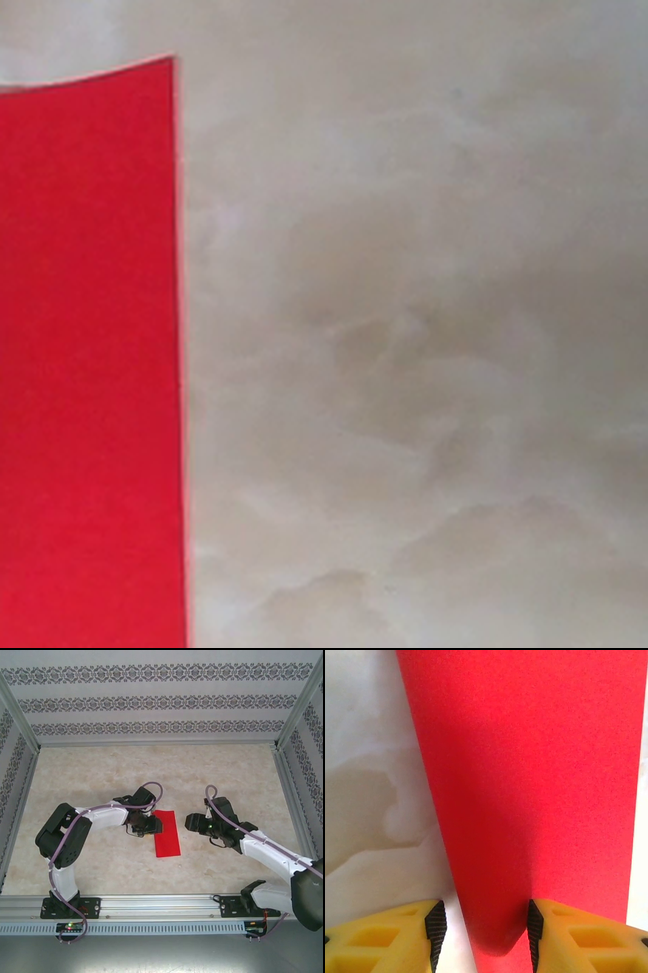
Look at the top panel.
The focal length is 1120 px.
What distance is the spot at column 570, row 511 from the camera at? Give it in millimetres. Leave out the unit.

168

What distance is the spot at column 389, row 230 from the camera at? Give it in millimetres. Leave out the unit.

186

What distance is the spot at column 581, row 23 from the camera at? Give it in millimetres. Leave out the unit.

178

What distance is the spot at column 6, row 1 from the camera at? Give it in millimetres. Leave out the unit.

228

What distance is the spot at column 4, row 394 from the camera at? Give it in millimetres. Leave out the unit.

213

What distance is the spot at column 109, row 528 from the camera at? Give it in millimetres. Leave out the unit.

199

